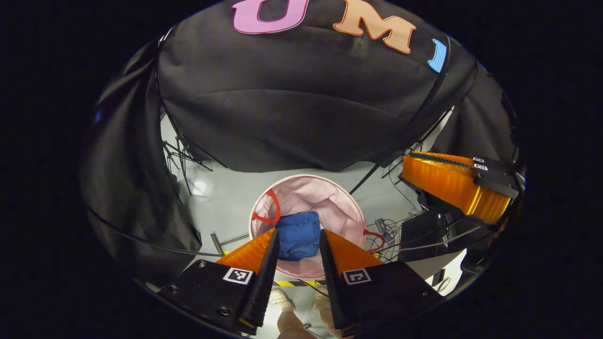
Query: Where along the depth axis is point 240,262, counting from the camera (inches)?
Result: 3.4 inches
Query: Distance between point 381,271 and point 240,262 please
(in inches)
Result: 3.8 inches
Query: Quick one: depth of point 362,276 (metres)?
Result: 0.062 metres
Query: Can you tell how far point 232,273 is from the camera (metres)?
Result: 0.063 metres
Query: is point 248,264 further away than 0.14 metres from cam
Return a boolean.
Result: false
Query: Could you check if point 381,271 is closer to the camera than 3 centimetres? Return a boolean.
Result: false
